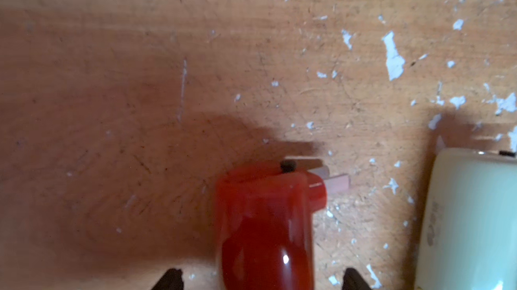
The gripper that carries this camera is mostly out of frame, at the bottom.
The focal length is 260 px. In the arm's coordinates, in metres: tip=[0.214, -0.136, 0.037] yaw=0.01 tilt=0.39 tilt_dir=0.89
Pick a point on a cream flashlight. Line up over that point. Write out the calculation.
Cream flashlight: pixel (470, 250)
Where the gripper would land: (260, 281)
Offset right in the picture: about 0.093 m
Offset up in the picture: about -0.002 m
Picture right, in the arm's axes = (cos(yaw), sin(yaw)) = (cos(0.01), sin(0.01)) = (1.000, 0.010)
Picture up, in the arm's axes = (-sin(yaw), cos(yaw)) = (-0.010, 1.000)
Move = offset right * picture right + offset up * picture up = 0.093 * (1.000, 0.010) + (-0.002) * (-0.010, 1.000) = (0.093, -0.001) m
Target = tip + move = (0.214, -0.136) + (0.093, -0.001) = (0.307, -0.137) m
Length of the move = sqrt(0.093^2 + (-0.001)^2) = 0.093 m
Already lined up (within 0.02 m)? 0.093 >= 0.02, so no
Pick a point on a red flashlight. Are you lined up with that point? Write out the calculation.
Red flashlight: pixel (265, 270)
Where the gripper would land: (260, 281)
Offset right in the picture: about -0.002 m
Offset up in the picture: about 0.013 m
Picture right, in the arm's axes = (cos(yaw), sin(yaw)) = (cos(0.01), sin(0.01)) = (1.000, 0.010)
Picture up, in the arm's axes = (-sin(yaw), cos(yaw)) = (-0.010, 1.000)
Move = offset right * picture right + offset up * picture up = -0.002 * (1.000, 0.010) + 0.013 * (-0.010, 1.000) = (-0.002, 0.013) m
Target = tip + move = (0.214, -0.136) + (-0.002, 0.013) = (0.212, -0.123) m
Length of the move = sqrt((-0.002)^2 + 0.013^2) = 0.013 m
Lined up (within 0.02 m)? 0.013 < 0.02, so yes
